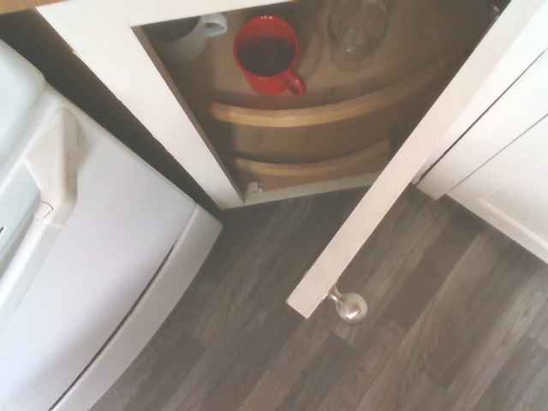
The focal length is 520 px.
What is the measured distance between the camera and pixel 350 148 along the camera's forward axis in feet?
3.532

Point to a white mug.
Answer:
[193, 34]

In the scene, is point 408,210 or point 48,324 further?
point 408,210

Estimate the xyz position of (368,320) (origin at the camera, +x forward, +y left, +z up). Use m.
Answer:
(1.124, -0.202, -0.259)

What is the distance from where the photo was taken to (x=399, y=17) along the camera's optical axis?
73.2 centimetres

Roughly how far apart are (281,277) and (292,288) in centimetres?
3.3

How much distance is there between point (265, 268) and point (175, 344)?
0.254m

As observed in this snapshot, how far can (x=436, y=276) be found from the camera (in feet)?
3.711

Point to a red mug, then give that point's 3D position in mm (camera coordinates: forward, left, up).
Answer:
[267,54], at (741, 11, 208)

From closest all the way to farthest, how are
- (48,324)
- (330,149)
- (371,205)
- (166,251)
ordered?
(371,205), (48,324), (166,251), (330,149)

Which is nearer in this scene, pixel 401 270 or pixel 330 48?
pixel 330 48

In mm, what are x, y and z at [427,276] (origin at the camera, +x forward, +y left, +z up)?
(1132, -331, -164)

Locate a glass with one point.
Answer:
[358, 31]

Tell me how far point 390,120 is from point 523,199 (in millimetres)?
279

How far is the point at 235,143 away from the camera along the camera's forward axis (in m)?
1.045

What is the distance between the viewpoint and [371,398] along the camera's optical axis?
110.1 cm

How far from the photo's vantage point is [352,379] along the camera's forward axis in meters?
1.108

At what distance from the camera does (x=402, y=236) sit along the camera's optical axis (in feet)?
3.764

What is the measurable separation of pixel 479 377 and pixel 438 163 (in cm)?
46.8

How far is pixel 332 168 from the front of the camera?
110.0 cm
